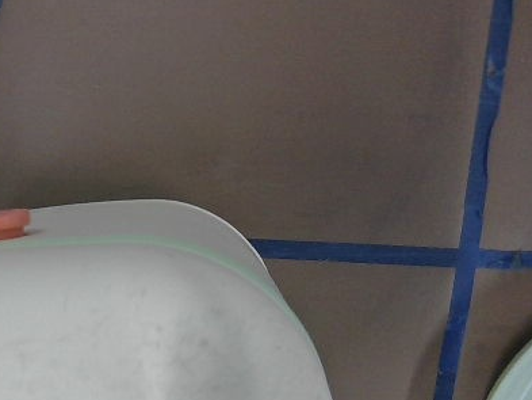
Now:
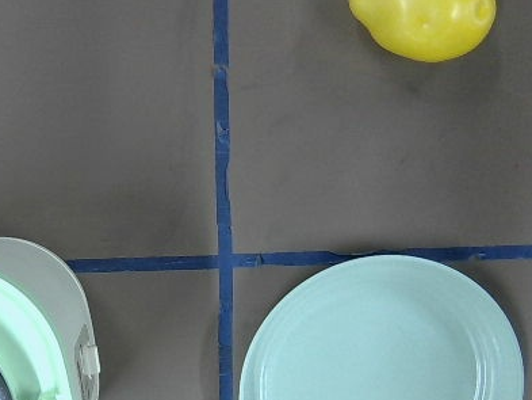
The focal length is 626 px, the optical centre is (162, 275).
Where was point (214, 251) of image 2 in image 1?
[454, 243]
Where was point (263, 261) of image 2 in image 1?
[522, 262]
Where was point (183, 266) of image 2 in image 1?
[406, 260]
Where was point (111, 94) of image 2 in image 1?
[340, 4]
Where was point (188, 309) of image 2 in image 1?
[404, 320]
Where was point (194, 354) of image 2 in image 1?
[401, 380]
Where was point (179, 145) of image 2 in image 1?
[428, 87]
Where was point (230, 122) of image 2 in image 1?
[509, 59]
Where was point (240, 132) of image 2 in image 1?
[520, 74]
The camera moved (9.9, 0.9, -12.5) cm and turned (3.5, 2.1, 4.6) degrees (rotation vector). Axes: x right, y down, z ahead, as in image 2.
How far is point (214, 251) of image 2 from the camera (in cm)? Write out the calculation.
Match in image 1: (454, 243)
Lens distortion: small
Without the rotation = (454, 243) rotated by (-3.5, -2.1, -4.6) degrees = (424, 259)
Shift in x = 424 − 214 = 210 px
Pixels from centre = 424 − 162 = 262 px
Depth = (focal length × move right − pixels from centre × move ahead) / shift = (626 × 9.9 − 262 × (-12.5)) / 210 = (6197.4 − (-3275)) / 210 = 9472.4 / 210 = 45.1 cm
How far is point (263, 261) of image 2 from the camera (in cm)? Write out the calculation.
Match in image 1: (522, 262)
Lens distortion: small
Without the rotation = (522, 262) rotated by (-3.5, -2.1, -4.6) degrees = (491, 273)
Shift in x = 491 − 263 = 228 px
Pixels from centre = 491 − 162 = 329 px
Depth = (focal length × move right − pixels from centre × move ahead) / shift = (626 × 9.9 − 329 × (-12.5)) / 228 = (6197.4 − (-4112.5)) / 228 = 10309.9 / 228 = 45.2 cm
